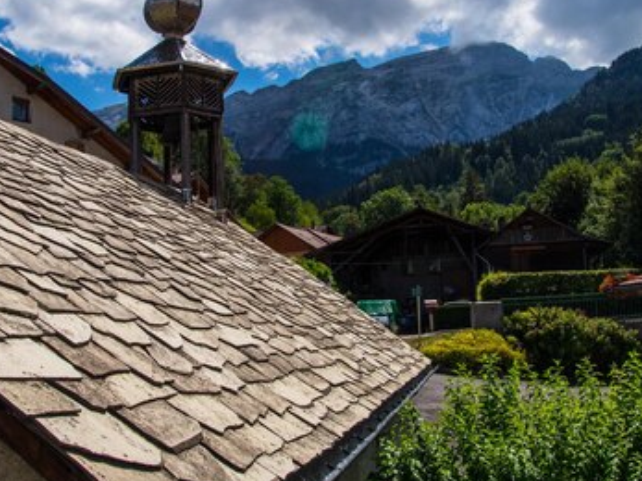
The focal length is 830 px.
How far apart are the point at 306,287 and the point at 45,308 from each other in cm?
723

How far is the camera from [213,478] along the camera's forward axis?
3.32 m

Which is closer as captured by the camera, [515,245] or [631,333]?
[631,333]

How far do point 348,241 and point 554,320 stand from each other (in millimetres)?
24028

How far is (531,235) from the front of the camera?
60.5m

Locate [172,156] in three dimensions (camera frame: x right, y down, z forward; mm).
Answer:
(-2671, -1518, 14860)

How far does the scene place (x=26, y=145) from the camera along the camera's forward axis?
835 cm

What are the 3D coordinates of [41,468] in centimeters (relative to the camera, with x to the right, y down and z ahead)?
(-93, 76, 280)

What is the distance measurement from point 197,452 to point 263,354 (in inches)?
94.4

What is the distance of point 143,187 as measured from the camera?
1051cm

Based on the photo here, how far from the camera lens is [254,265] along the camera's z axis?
9.89 meters

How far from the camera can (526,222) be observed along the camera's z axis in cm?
6135

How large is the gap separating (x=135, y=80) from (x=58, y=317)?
9589 millimetres

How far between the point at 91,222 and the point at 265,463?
131 inches

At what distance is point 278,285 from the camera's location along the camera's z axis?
956cm

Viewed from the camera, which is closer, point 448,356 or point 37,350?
point 37,350

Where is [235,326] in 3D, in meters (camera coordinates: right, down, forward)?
(-0.62, 0.62, 6.11)

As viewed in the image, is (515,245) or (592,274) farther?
(515,245)

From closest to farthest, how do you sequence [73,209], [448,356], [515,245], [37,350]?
[37,350] → [73,209] → [448,356] → [515,245]

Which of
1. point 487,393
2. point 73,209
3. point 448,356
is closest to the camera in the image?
point 73,209

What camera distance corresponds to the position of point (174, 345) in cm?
466

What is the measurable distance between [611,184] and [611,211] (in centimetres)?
265

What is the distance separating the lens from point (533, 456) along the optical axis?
21.7ft
